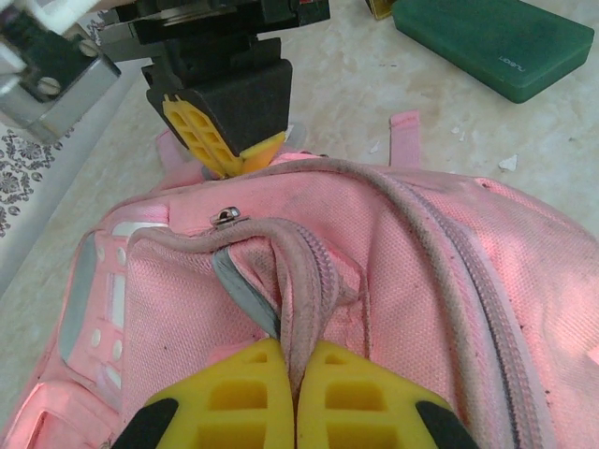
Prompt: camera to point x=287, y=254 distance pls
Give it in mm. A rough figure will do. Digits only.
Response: 99

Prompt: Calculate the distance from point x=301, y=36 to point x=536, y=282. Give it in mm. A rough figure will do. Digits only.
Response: 493

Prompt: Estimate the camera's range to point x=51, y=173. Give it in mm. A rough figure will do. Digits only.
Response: 565

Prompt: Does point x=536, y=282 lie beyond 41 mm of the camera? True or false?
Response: True

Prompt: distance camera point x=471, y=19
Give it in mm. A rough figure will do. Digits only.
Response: 350

